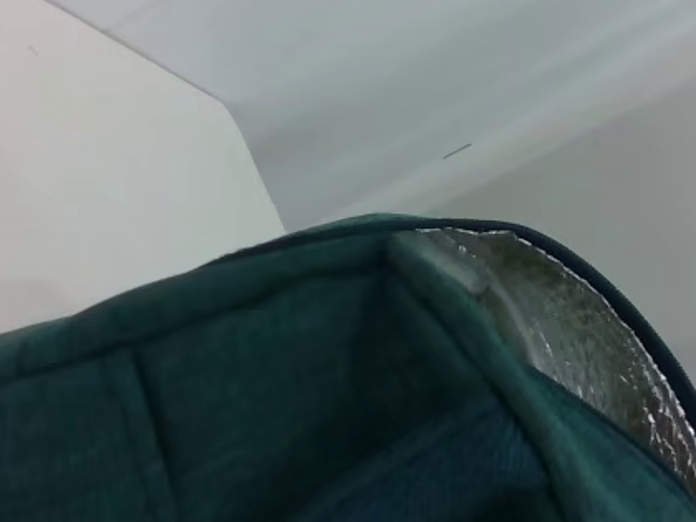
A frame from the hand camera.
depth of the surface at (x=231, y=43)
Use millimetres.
It's roughly 730 millimetres from the lens.
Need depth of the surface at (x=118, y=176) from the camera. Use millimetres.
Estimated at 569 millimetres.
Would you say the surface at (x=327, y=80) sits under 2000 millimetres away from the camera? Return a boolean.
true
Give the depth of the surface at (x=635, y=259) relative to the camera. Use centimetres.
It's roughly 148.2 centimetres from the lens.
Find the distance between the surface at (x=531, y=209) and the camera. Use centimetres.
150.4 centimetres or so.
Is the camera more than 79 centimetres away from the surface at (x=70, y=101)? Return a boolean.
false
